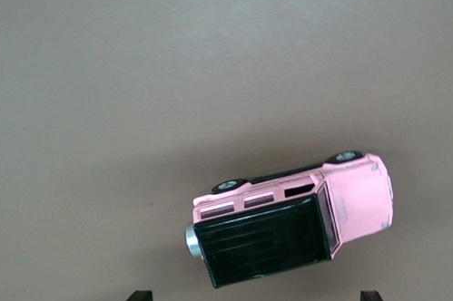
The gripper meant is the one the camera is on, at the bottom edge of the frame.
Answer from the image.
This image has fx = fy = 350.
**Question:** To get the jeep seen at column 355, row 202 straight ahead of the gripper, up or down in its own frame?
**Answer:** up

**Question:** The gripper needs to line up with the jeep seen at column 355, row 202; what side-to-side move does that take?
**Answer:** right 5.6 centimetres

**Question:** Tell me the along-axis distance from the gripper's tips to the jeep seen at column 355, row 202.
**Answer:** 5.4 centimetres

